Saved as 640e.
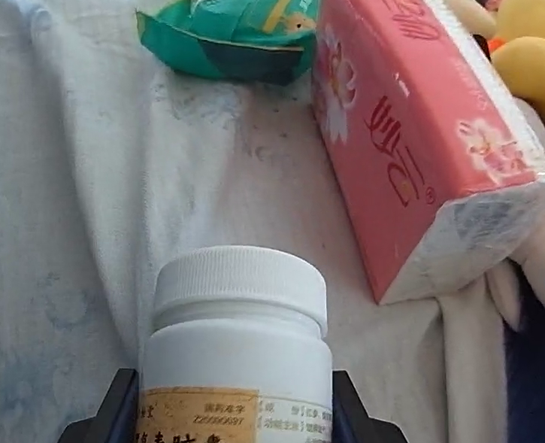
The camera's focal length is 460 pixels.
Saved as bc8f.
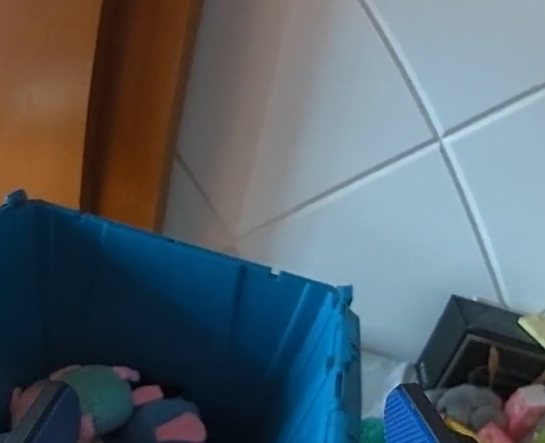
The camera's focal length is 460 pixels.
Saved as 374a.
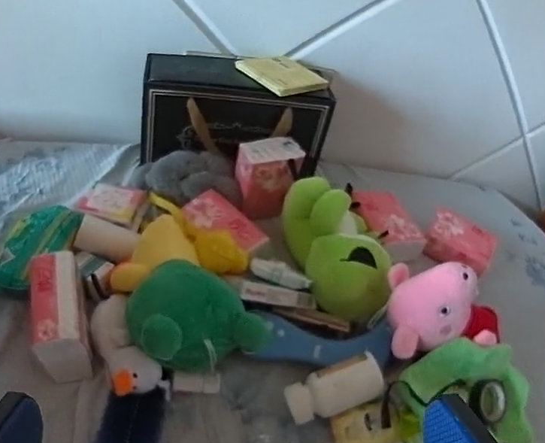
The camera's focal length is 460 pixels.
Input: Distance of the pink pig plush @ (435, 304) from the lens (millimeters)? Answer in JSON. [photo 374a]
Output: {"result_mm": 470}
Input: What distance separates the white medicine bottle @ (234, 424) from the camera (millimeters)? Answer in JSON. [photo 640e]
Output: {"result_mm": 81}
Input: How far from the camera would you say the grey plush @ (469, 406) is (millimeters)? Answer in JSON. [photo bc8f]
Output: {"result_mm": 715}
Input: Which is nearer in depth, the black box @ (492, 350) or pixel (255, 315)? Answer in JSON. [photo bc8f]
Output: {"result": "pixel (255, 315)"}
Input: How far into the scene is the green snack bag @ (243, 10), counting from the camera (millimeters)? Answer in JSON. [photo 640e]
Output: {"result_mm": 213}
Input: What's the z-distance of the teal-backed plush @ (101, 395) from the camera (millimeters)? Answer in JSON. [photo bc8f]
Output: {"result_mm": 469}
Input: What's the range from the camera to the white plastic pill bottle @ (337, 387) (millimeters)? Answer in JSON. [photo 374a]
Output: {"result_mm": 456}
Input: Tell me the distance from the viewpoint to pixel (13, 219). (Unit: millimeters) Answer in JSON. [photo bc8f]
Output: {"result_mm": 468}
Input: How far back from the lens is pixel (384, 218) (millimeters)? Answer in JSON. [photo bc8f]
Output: {"result_mm": 817}
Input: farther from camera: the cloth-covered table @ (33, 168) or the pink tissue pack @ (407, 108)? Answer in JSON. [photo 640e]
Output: {"result": "cloth-covered table"}
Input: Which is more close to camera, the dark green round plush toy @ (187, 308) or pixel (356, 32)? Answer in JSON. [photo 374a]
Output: {"result": "dark green round plush toy @ (187, 308)"}
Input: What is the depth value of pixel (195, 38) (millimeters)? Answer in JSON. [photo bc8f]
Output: {"result_mm": 681}
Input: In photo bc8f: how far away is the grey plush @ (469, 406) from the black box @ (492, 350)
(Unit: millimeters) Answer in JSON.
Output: {"result_mm": 106}
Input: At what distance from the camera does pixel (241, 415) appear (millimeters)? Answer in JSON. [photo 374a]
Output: {"result_mm": 472}
